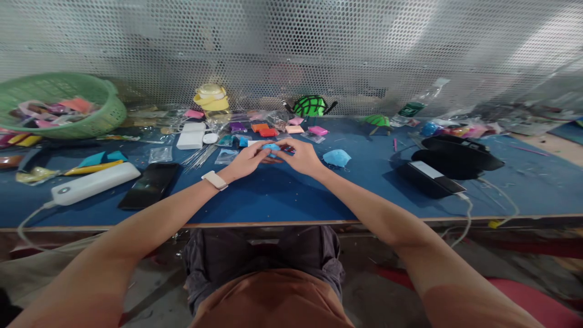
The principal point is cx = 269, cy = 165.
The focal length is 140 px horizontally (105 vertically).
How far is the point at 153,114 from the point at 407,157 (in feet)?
3.142

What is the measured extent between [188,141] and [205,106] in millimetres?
194

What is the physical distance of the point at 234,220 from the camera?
0.992 ft

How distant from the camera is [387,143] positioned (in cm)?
53.8

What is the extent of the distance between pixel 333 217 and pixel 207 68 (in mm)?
829

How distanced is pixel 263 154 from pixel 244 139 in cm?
17.6

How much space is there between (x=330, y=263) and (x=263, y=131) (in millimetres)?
626

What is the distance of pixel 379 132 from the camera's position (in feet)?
1.855

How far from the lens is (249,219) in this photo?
30.5 cm

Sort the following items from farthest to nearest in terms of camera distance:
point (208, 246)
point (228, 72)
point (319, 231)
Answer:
1. point (228, 72)
2. point (319, 231)
3. point (208, 246)

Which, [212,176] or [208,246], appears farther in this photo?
[208,246]

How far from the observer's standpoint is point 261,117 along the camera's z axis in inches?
23.94

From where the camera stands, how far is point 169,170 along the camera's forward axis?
395 millimetres

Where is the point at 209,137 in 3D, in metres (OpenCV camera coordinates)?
(-0.205, -0.125, 0.481)

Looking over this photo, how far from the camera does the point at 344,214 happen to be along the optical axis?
0.322 meters

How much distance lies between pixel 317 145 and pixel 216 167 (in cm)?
34.8

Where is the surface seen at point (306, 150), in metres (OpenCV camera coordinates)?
(0.083, -0.047, 0.319)

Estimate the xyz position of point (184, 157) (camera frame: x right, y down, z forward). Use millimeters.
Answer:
(-262, -35, 435)

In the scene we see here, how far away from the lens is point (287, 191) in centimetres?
36.0

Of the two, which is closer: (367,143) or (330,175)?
(330,175)

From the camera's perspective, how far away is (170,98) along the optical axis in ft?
2.013

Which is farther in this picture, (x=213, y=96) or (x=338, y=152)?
(x=213, y=96)

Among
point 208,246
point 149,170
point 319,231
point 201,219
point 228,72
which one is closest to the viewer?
point 201,219
